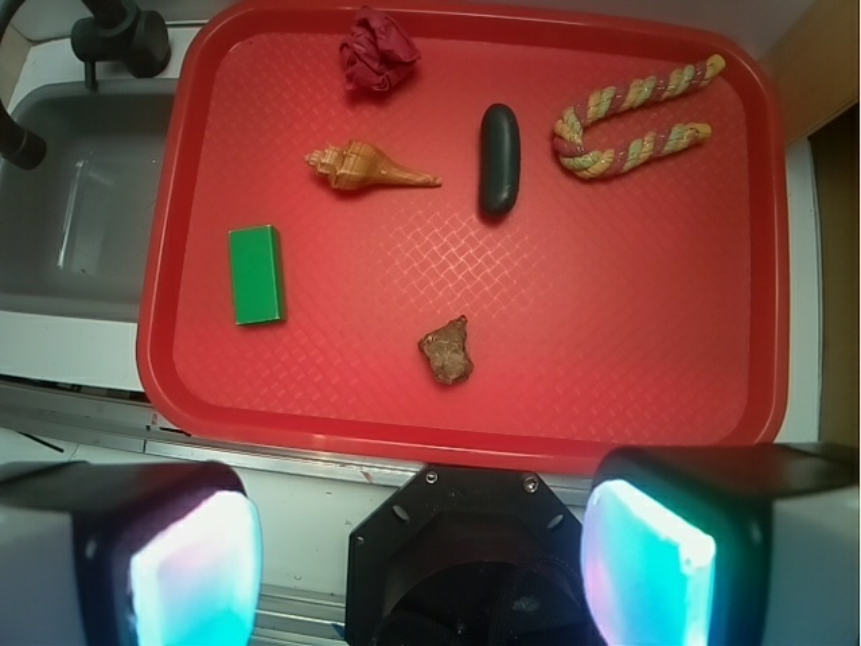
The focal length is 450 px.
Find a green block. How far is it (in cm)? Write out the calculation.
Pixel: (254, 275)
Endpoints: (252, 228), (260, 323)
Apparent size = √((260 - 252)² + (323 - 228)²) = 95 px
Real size ≈ 6.6 cm
Distance = focal length × real size / apparent size = 450 × 6.6 / 95 = 31.3 cm
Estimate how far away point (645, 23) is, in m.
0.301
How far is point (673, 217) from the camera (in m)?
0.299
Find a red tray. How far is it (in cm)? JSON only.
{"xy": [766, 269], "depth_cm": 28.5}
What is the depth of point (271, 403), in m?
0.300
